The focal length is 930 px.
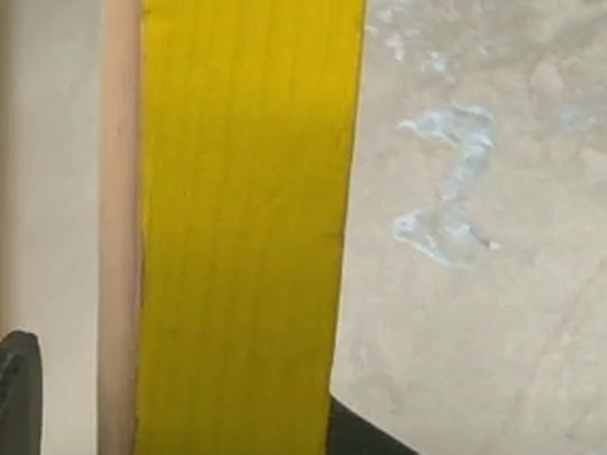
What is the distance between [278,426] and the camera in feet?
0.290

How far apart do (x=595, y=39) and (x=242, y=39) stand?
0.847 ft

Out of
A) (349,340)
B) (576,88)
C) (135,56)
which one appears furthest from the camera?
(349,340)

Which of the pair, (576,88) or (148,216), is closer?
(148,216)

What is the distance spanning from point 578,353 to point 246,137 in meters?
0.283

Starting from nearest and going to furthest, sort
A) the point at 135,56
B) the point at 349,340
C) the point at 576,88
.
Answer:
the point at 135,56 < the point at 576,88 < the point at 349,340

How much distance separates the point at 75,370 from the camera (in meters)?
0.403

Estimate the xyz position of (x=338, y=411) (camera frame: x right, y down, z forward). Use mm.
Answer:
(4, 21, 110)

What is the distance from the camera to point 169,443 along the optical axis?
86 mm

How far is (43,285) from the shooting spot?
15.62 inches

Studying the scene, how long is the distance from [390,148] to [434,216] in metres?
0.029

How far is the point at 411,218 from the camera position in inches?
13.60

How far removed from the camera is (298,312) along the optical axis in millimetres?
86

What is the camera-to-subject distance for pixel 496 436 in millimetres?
356

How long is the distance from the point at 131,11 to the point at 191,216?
1.8 centimetres

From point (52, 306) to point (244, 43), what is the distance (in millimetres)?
340

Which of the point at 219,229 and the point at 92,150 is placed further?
the point at 92,150

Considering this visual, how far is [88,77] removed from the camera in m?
0.365

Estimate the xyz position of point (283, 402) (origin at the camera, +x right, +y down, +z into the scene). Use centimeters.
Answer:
(-0.2, 1.7, 8.8)

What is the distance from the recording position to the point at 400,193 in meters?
0.345

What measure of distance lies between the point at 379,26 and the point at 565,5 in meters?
0.059

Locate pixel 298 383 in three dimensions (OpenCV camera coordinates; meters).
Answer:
(-0.001, 0.015, 0.088)
